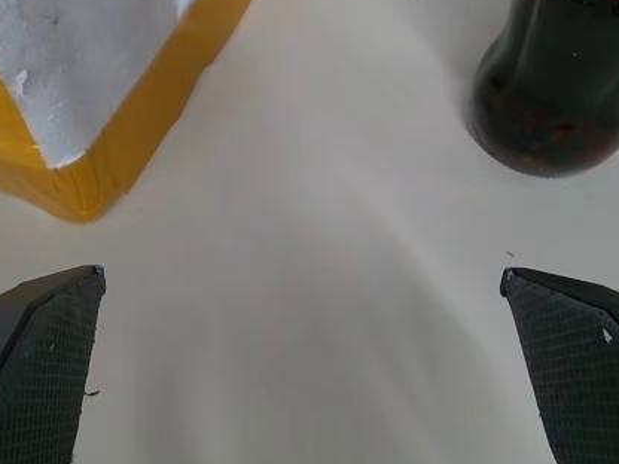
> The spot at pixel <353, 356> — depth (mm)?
180 millimeters
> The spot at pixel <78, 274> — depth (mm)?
92 millimeters
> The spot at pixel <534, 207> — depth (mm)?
207 millimeters
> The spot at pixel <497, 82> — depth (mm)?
210 millimeters
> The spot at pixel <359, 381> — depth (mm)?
176 millimeters
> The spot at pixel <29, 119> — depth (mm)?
161 millimeters
